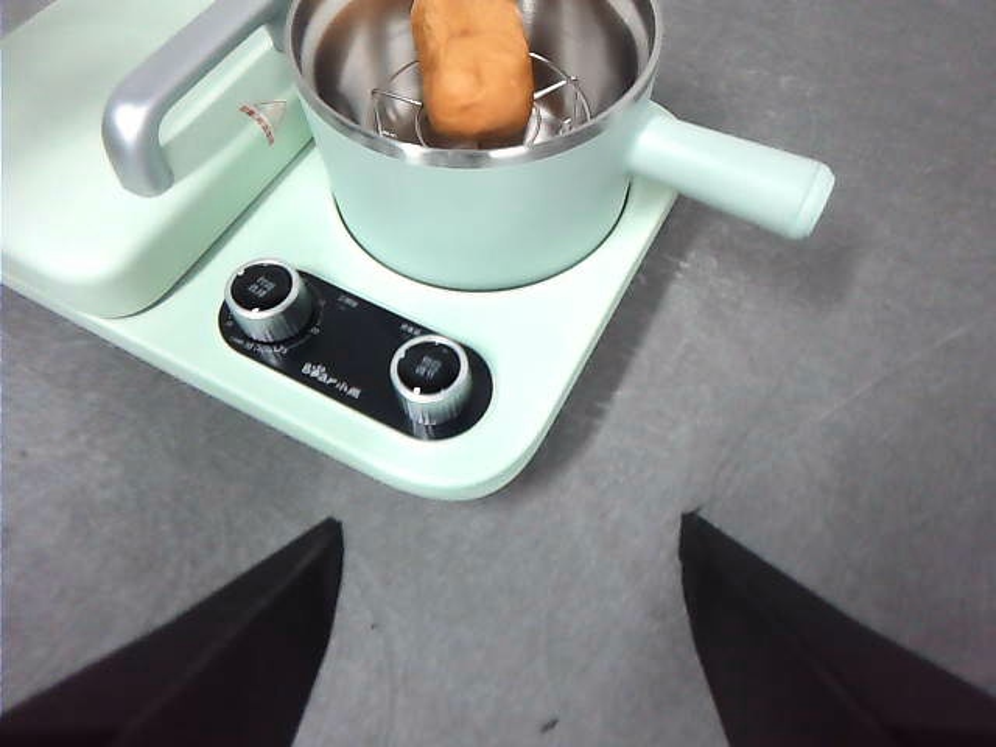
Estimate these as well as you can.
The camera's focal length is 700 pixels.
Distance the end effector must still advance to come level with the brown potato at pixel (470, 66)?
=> approx. 8.6 in
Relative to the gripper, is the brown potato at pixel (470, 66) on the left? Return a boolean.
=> true
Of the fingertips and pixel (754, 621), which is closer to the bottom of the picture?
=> pixel (754, 621)
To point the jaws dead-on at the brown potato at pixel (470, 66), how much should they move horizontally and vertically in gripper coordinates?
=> 0.7 in to the left, 3.3 in up
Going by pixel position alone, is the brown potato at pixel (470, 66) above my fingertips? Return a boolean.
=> true
